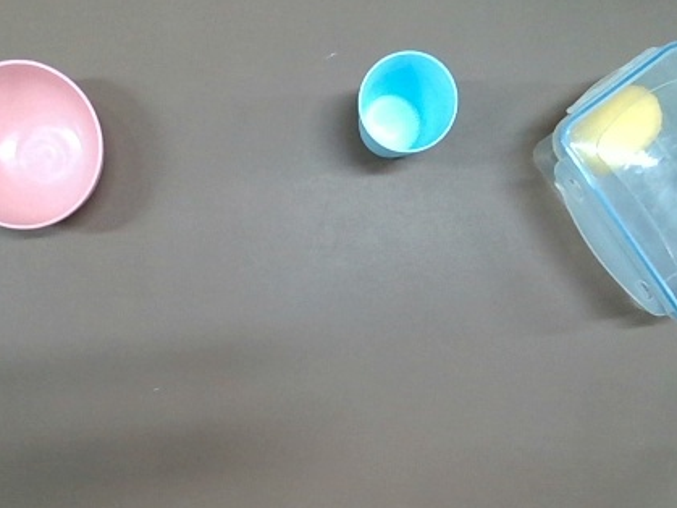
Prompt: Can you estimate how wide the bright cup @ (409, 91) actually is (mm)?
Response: 80

